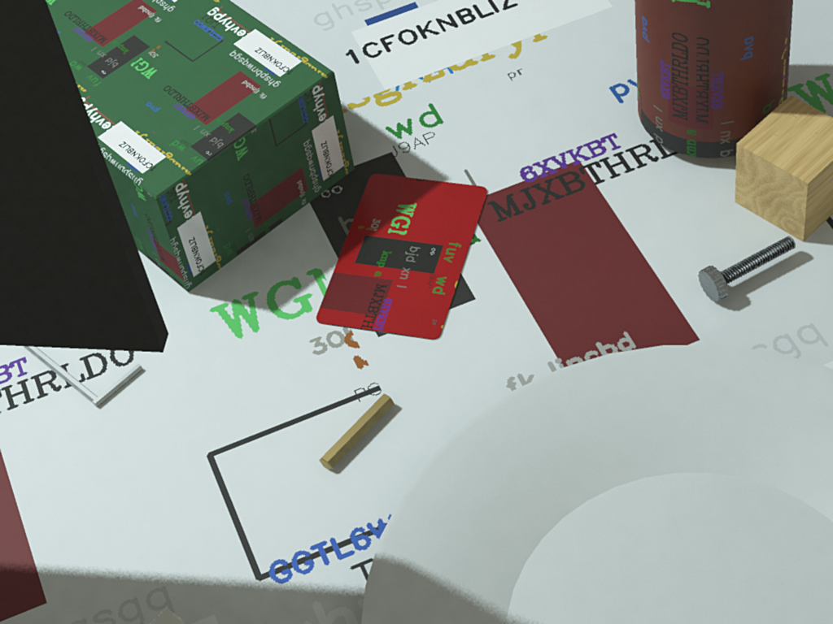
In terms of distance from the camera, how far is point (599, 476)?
660 millimetres

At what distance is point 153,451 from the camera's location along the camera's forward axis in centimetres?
69.9

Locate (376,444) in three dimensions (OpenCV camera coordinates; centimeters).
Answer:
(-1.6, 5.2, 68.9)

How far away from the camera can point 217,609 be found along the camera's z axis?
650 mm

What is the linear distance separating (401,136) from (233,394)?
155 mm

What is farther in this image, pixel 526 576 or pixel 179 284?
pixel 179 284

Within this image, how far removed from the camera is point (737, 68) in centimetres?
71.5

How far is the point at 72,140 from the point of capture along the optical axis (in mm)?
507

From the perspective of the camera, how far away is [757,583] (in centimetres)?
62.6

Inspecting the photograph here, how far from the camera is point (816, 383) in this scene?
0.662 m

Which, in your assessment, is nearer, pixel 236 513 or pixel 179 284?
pixel 236 513

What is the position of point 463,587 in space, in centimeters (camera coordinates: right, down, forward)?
(1.7, 10.0, 63.2)

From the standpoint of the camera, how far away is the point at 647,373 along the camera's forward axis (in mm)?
675

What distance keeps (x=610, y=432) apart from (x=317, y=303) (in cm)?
14.4

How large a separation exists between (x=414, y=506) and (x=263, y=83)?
7.91 inches

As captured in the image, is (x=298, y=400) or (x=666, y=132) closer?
(x=298, y=400)

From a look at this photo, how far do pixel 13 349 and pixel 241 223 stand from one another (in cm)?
11.0
